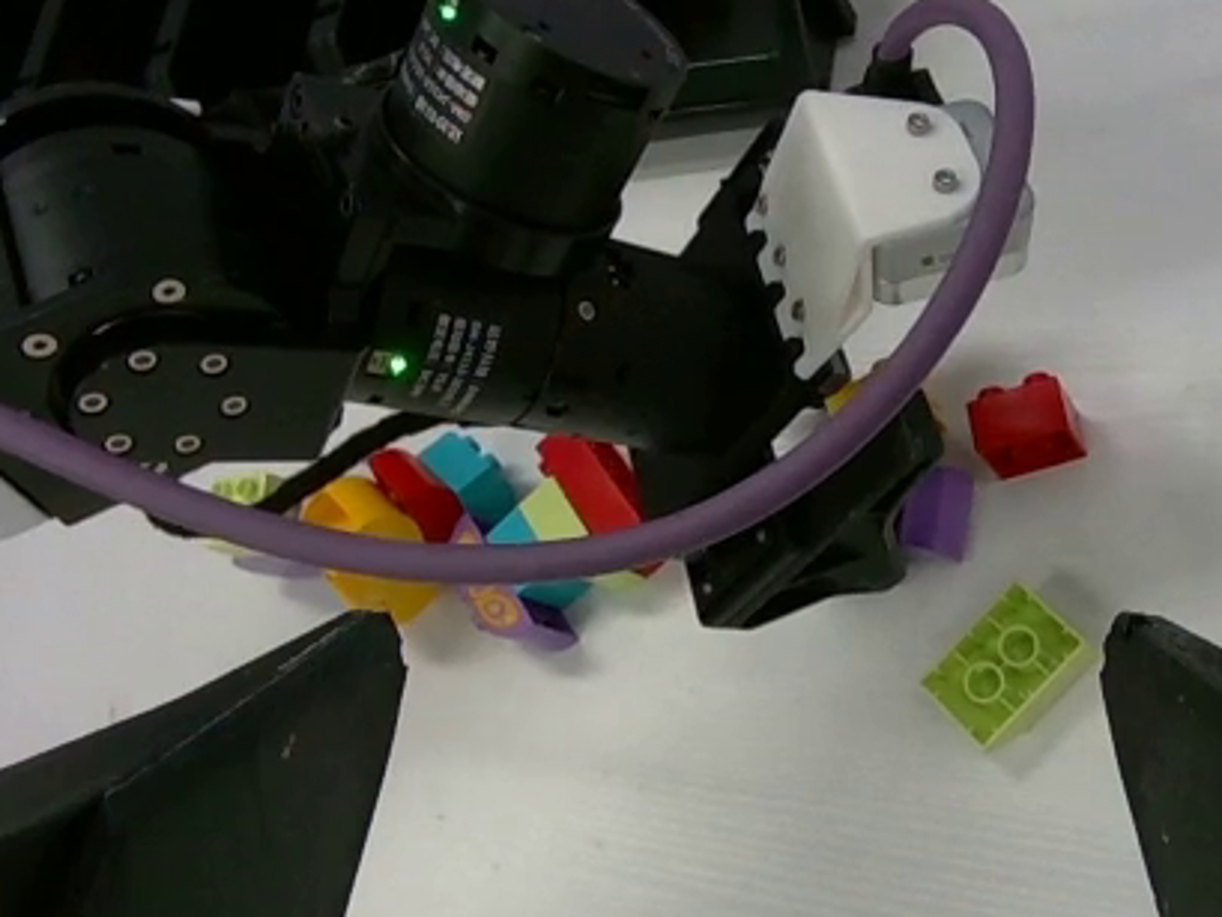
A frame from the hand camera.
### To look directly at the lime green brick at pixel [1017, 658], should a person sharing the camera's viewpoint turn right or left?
right

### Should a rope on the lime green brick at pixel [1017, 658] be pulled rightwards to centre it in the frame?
no

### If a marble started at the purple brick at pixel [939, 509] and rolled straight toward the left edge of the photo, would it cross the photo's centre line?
yes

